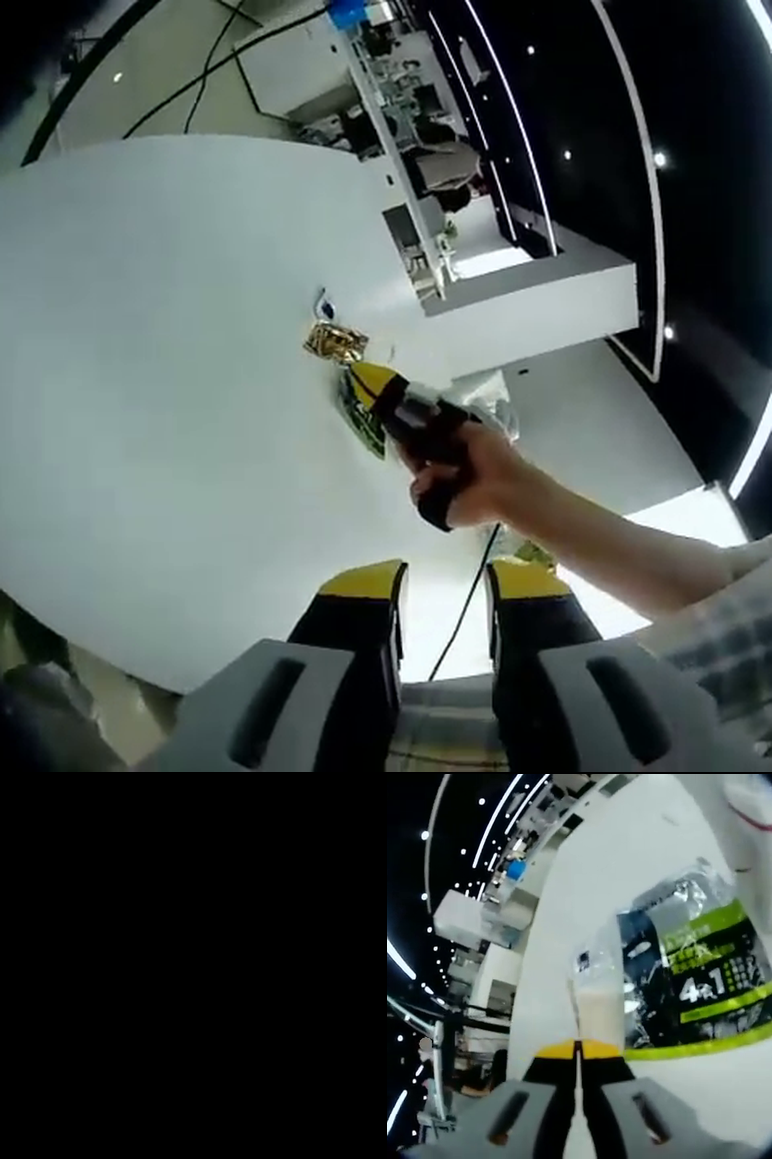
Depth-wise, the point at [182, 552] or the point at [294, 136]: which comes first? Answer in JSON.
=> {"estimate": "point at [182, 552]"}
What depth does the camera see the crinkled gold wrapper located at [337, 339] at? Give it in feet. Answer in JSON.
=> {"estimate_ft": 1.2}
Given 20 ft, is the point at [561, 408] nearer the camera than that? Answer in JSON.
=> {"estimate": true}
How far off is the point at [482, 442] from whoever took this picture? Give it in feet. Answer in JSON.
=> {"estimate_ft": 1.0}
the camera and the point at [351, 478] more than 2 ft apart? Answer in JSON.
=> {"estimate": false}
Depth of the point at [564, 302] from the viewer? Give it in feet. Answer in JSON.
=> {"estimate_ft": 8.6}
